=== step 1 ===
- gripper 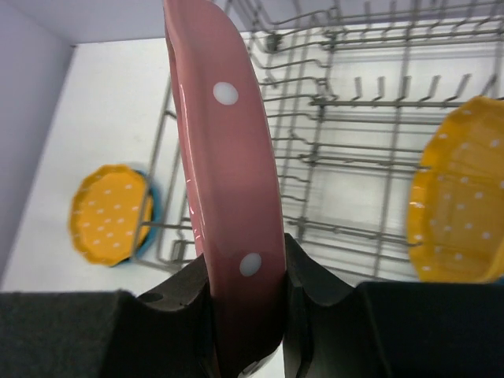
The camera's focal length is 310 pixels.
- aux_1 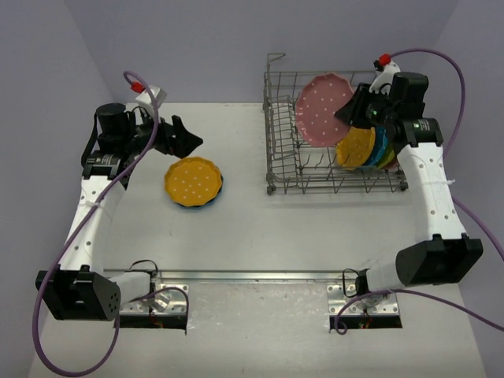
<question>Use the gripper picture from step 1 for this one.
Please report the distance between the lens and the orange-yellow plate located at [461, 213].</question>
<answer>12.1 inches</answer>
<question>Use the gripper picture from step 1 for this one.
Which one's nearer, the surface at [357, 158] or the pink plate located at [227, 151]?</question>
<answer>the pink plate located at [227, 151]</answer>
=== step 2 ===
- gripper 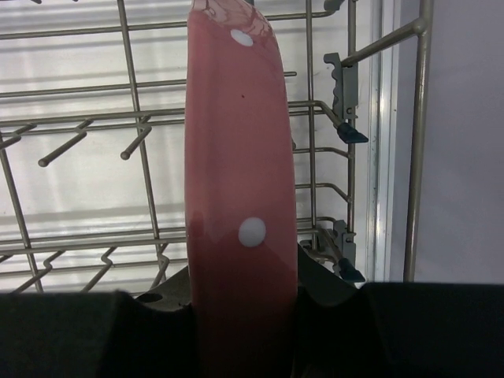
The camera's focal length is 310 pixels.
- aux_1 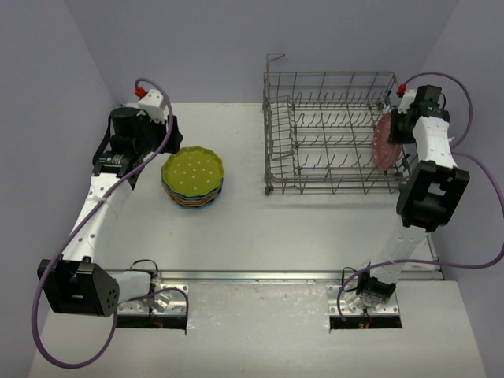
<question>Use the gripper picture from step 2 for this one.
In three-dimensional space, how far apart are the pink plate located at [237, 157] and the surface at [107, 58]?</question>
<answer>9.1 inches</answer>
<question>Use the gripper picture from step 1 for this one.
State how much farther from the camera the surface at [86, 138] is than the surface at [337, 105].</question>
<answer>9.6 inches</answer>
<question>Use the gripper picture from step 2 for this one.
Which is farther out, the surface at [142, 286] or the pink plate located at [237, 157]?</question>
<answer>the surface at [142, 286]</answer>
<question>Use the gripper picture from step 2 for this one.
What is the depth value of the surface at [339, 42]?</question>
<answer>9.9 inches</answer>
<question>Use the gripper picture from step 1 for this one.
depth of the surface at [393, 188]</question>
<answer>17.1 inches</answer>
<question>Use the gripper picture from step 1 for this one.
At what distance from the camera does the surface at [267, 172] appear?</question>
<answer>3.5 inches</answer>
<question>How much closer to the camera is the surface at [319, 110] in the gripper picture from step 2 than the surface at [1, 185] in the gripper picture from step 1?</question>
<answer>18.6 inches</answer>
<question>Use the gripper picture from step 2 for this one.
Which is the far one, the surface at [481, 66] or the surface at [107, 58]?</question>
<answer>the surface at [107, 58]</answer>
